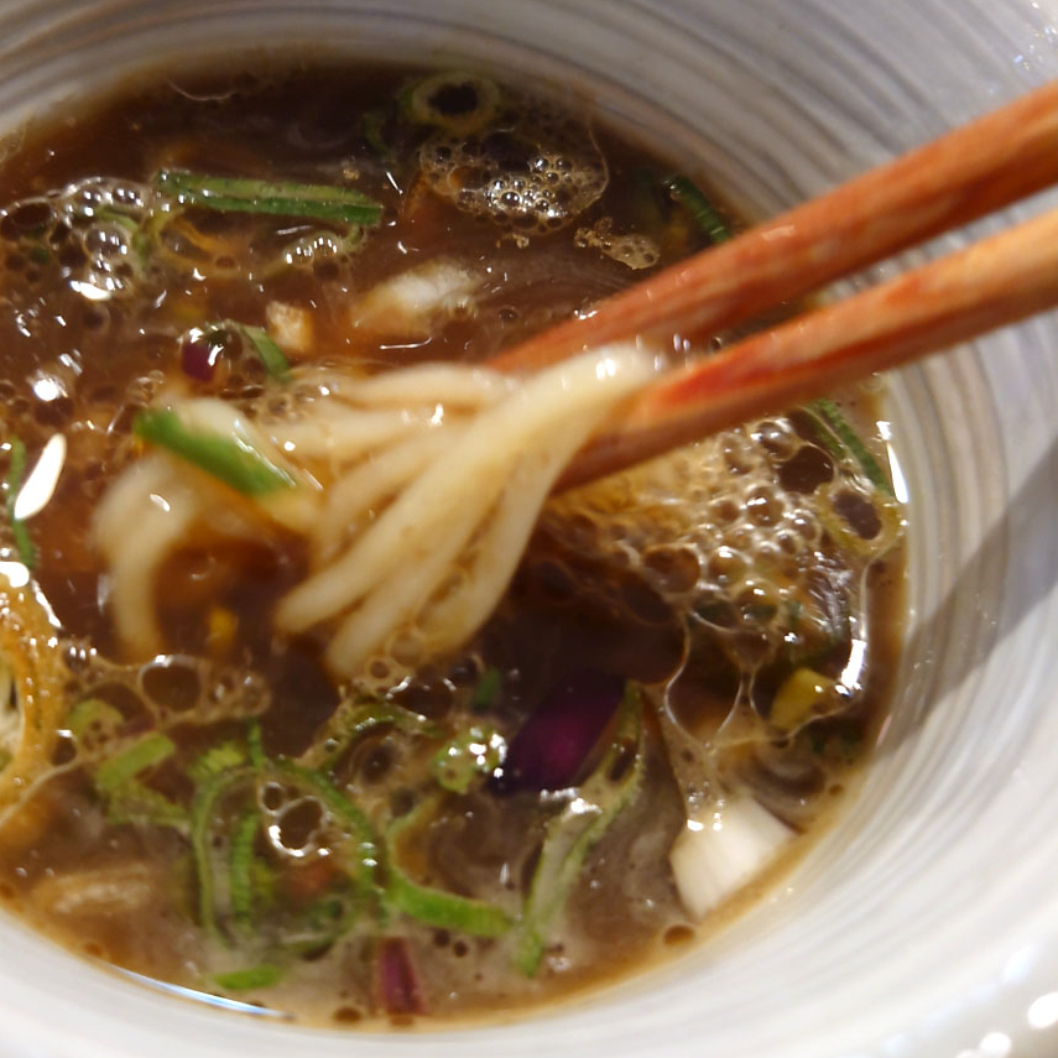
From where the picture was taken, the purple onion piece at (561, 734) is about 16 centimeters away.
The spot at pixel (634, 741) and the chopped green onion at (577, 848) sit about 1 centimeter from each other.
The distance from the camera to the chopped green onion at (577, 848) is 15 centimeters.
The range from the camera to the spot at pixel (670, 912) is 15 centimeters.
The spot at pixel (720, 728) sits 16 centimeters from the camera.
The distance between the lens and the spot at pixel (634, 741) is 16 centimeters.
